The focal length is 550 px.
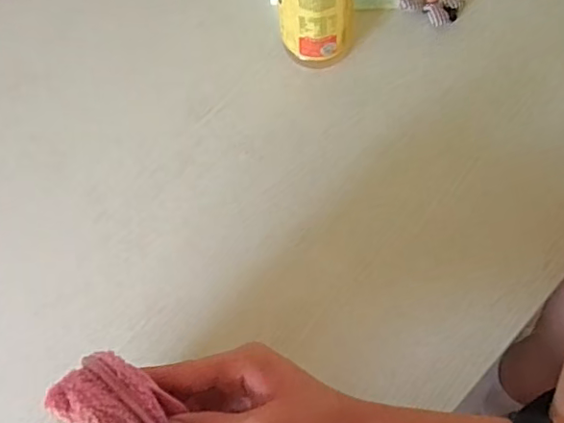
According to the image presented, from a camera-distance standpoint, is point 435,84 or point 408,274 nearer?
point 408,274

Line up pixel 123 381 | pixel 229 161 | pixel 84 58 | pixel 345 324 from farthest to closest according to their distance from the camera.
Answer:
pixel 84 58, pixel 229 161, pixel 345 324, pixel 123 381

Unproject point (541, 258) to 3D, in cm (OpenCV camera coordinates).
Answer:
(22.4, 4.0, 45.5)

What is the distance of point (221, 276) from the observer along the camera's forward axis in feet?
1.555

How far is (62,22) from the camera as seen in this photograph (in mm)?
579

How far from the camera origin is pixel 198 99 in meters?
0.537

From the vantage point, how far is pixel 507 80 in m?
0.511

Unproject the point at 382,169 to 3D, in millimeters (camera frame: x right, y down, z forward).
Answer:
(91, -38, 492)

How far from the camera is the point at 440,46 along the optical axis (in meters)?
0.527

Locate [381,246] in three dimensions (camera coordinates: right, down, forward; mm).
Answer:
(87, 31, 474)

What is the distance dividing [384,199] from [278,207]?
0.312 feet

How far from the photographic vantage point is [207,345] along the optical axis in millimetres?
453

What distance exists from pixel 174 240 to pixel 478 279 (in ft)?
0.864

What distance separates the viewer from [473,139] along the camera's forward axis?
1.618 feet

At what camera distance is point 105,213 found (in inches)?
19.80

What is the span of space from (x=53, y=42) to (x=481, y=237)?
0.455 meters

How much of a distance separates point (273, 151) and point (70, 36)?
243 mm

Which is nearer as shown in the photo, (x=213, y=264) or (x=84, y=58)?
(x=213, y=264)

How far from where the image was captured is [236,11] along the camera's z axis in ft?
1.875

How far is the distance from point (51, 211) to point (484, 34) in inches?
17.32

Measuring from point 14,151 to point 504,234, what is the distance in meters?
0.451

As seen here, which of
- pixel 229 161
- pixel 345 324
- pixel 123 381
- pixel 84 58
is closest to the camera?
pixel 123 381

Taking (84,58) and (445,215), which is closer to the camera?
(445,215)
